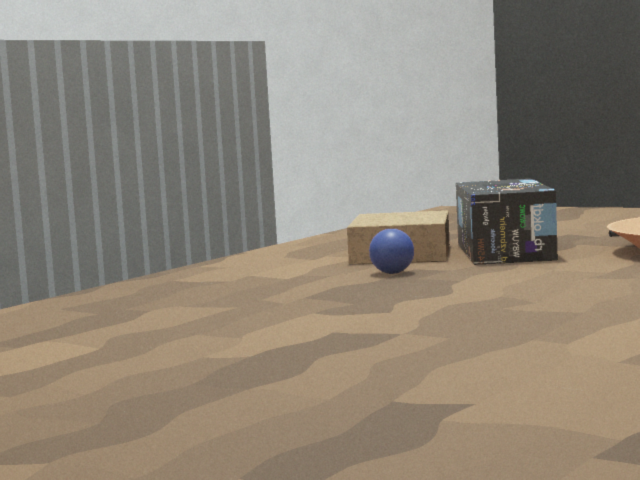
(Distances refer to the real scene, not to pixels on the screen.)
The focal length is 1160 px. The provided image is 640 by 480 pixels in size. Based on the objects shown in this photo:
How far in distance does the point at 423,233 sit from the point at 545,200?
0.382 ft

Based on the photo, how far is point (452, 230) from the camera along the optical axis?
51.47 inches

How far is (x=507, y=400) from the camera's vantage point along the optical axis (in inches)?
23.68

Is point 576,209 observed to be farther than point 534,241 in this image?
Yes

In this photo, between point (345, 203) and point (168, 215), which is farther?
point (345, 203)

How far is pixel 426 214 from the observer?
115.5 centimetres

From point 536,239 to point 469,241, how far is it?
0.207 feet

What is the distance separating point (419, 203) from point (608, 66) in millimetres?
2596

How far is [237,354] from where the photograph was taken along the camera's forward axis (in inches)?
29.26

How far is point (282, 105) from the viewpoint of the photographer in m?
3.893

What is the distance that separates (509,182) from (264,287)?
0.293 meters

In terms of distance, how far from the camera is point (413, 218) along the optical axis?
1.126 meters

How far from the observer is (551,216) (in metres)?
1.045

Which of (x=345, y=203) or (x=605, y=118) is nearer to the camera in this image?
(x=605, y=118)

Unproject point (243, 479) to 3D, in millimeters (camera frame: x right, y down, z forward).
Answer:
(-33, 103, 501)

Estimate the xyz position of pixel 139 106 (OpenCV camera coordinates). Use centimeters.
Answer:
(-23.4, -17.3, 150.5)

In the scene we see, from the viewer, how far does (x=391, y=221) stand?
43.76 inches

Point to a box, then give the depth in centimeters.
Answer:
[507,221], 104.7 centimeters
